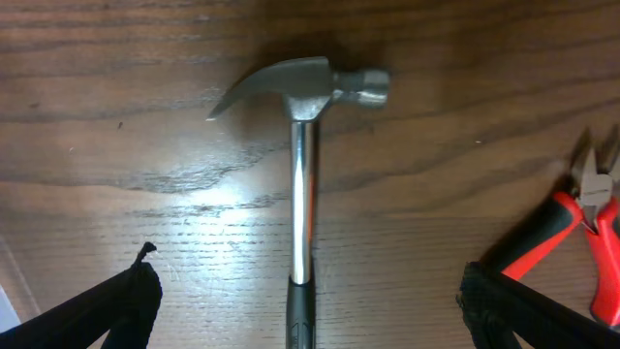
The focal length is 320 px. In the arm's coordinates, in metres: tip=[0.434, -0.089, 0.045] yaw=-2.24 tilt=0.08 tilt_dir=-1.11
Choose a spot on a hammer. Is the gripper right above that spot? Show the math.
Hammer: at (302, 174)
Spot straight below the gripper: (303, 210)
Error right in the picture ~ -0.001 m
Error up in the picture ~ 0.017 m
Picture right, in the arm's axes = (cos(yaw), sin(yaw)) = (cos(-2.24), sin(-2.24)) = (-0.620, -0.784)
Picture up, in the arm's axes = (-sin(yaw), cos(yaw)) = (0.784, -0.620)
Move = error right * picture right + error up * picture up = -0.001 * (-0.620, -0.784) + 0.017 * (0.784, -0.620) = (0.014, -0.010) m
New position = tip + move = (0.434, -0.089) + (0.014, -0.010) = (0.448, -0.099) m
Length of the move = sqrt(0.014**2 + (-0.010)**2) = 0.017 m
Lined up (within 0.02 m)? 0.017 < 0.02, so yes
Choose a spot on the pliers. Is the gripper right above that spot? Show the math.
Pliers: at (572, 223)
Spot straight below the gripper: (303, 210)
Error right in the picture ~ 0.117 m
Error up in the picture ~ -0.003 m
Picture right, in the arm's axes = (cos(yaw), sin(yaw)) = (cos(-2.24), sin(-2.24)) = (-0.620, -0.784)
Picture up, in the arm's axes = (-sin(yaw), cos(yaw)) = (0.784, -0.620)
Move = error right * picture right + error up * picture up = 0.117 * (-0.620, -0.784) + (-0.003) * (0.784, -0.620) = (-0.075, -0.090) m
New position = tip + move = (0.434, -0.089) + (-0.075, -0.090) = (0.359, -0.179) m
Length of the move = sqrt((-0.075)**2 + (-0.090)**2) = 0.117 m
Lined up (within 0.02 m)? 0.117 >= 0.02, so no
